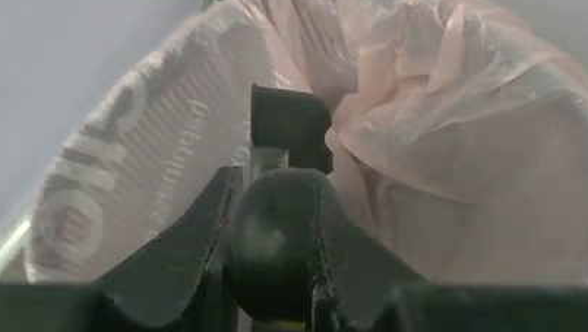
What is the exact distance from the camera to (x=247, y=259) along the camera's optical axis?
10.8 centimetres

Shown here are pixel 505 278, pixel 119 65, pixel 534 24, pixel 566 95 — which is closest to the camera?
pixel 566 95

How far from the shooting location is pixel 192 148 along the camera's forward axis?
15.18 inches

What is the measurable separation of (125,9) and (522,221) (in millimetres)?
634

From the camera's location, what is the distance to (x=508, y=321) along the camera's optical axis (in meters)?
0.034

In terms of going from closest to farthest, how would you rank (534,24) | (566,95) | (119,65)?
(566,95), (534,24), (119,65)

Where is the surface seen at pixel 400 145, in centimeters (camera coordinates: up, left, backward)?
(1.2, -5.8, -34.9)

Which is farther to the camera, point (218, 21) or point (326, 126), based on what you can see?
point (218, 21)

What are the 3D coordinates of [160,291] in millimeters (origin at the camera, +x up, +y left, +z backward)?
(-15, 16, -78)

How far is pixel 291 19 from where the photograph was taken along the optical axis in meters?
0.356

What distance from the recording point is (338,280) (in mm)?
84

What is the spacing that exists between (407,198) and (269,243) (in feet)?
0.965

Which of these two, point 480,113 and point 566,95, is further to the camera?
point 480,113

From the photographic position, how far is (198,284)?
8.1 cm

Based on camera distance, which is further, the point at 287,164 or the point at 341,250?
the point at 287,164

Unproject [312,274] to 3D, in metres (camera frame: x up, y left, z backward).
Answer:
(-0.016, -0.003, -0.099)

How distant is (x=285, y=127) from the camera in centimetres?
19.8

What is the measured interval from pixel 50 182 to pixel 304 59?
15.8 cm

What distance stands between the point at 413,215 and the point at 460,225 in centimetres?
3.8

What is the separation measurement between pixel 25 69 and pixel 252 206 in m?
0.707

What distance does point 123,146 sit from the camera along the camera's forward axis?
36.4cm

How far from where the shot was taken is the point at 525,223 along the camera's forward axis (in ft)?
0.999

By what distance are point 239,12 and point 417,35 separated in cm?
10.5
